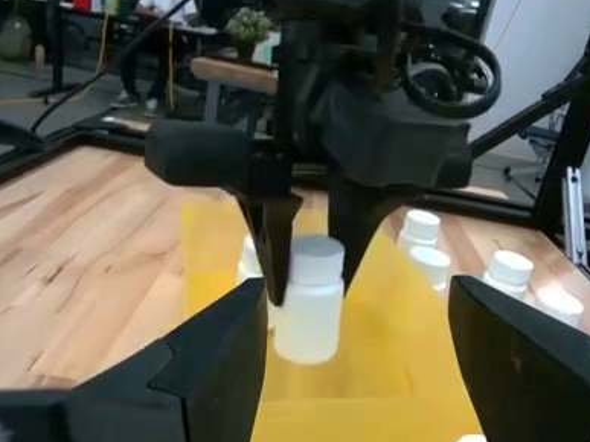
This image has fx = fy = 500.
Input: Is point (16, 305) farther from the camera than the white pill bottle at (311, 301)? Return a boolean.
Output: true
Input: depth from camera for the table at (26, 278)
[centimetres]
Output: Roughly 41.2 centimetres from the viewpoint.
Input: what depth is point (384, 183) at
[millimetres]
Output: Roughly 218 millimetres.
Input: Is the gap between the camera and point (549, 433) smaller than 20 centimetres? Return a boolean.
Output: true
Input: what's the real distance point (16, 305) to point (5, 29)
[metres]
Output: roughly 4.458 metres
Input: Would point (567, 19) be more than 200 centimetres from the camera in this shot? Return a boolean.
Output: true
